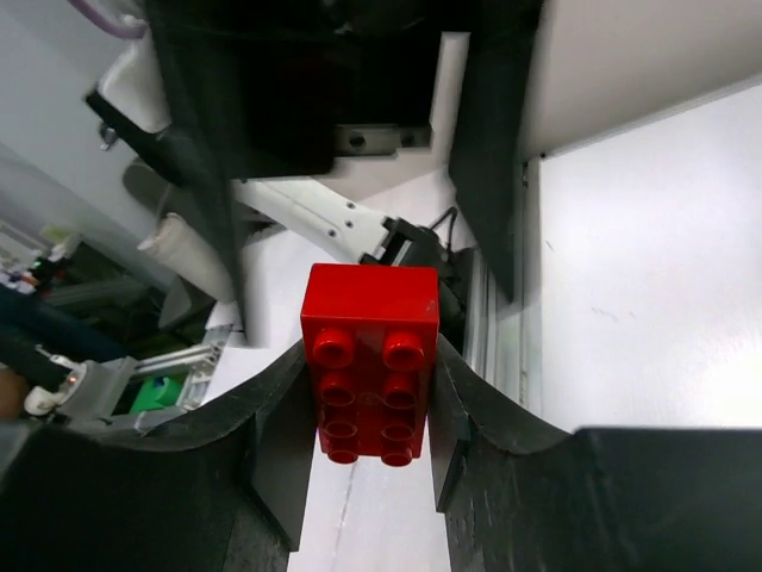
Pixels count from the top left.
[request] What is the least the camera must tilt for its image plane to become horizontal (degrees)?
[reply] 52 degrees
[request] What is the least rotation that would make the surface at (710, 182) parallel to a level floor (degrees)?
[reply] 0 degrees
